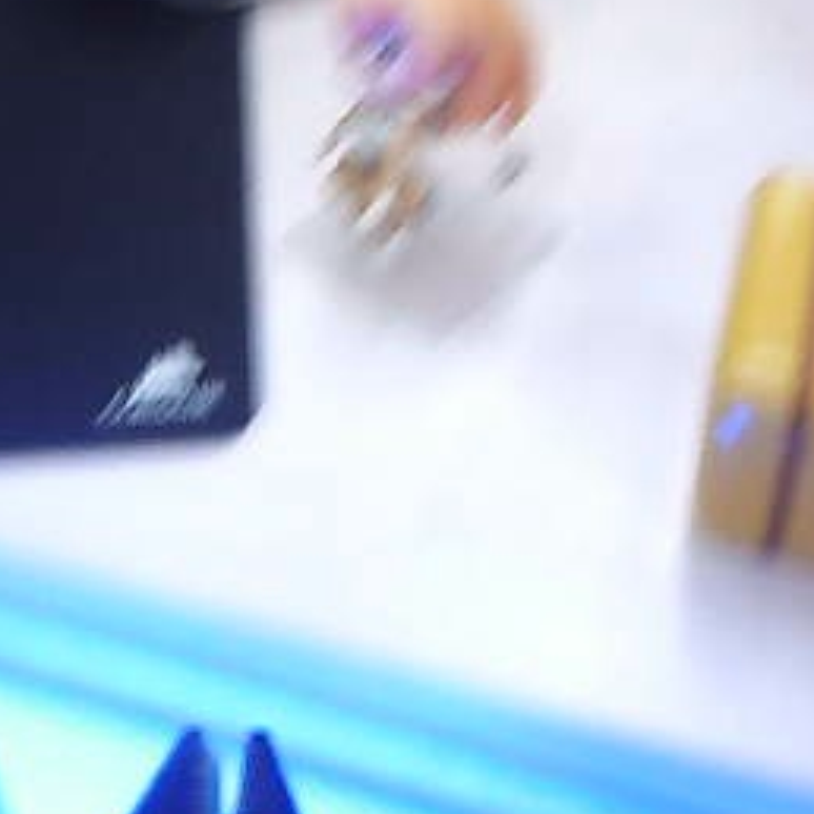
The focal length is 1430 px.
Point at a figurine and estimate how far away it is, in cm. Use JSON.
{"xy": [440, 42], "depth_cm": 36.1}
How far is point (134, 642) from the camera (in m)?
0.348
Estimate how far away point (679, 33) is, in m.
0.509
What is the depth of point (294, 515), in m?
0.351
